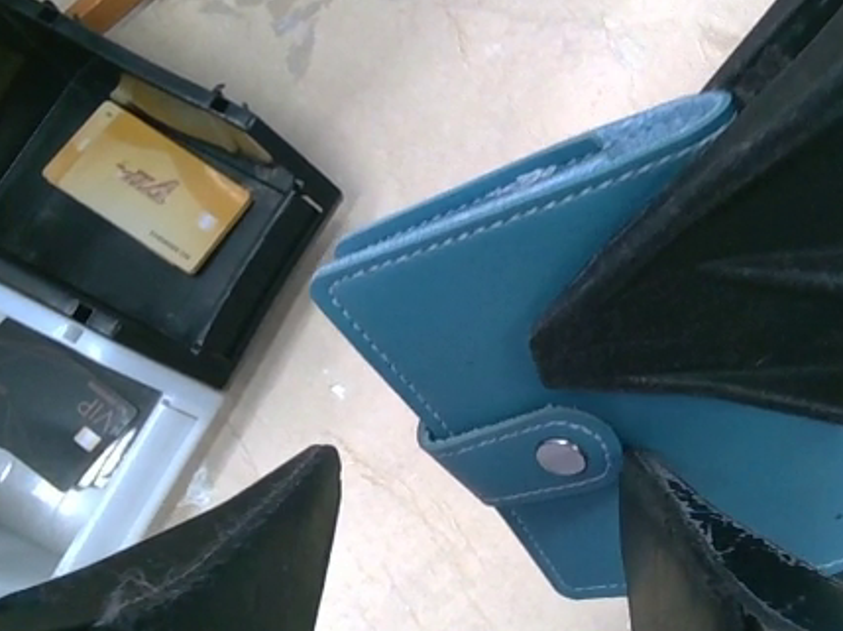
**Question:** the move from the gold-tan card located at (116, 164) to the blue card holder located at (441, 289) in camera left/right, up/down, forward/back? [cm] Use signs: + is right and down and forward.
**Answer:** (+20.6, +8.5, -28.1)

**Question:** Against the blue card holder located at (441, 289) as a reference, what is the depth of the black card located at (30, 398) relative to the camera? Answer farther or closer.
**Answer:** farther

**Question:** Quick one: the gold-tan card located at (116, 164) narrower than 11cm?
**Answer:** Yes

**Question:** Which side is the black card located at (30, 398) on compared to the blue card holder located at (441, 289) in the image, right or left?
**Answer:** left

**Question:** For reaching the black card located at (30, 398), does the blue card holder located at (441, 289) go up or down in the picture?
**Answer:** down

